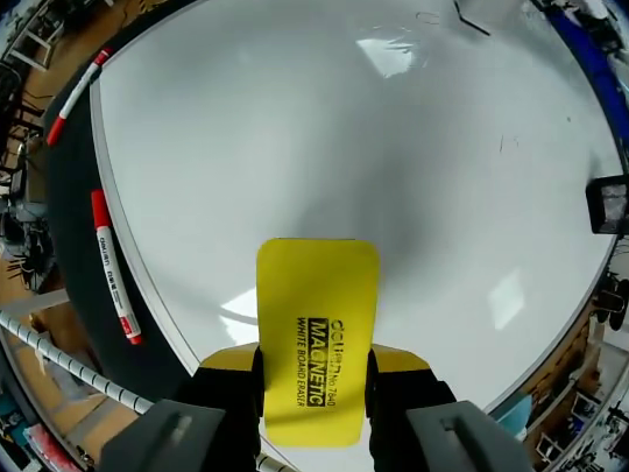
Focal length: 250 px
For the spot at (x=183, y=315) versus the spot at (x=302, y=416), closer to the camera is the spot at (x=302, y=416).
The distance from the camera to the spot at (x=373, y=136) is 169 mm.
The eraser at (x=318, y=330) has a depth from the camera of 89 mm.
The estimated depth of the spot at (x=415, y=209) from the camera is 170 mm.
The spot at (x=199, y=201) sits 165 mm from the camera.
